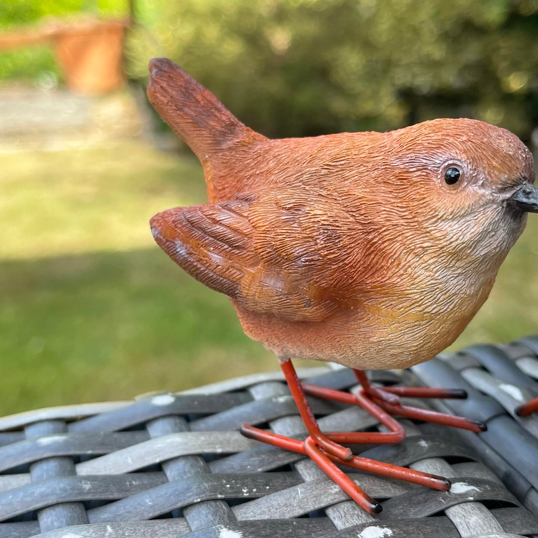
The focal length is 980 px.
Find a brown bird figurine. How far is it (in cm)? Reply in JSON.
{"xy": [349, 250], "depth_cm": 26.2}
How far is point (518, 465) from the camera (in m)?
0.293
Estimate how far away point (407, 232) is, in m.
0.260
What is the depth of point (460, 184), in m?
0.254
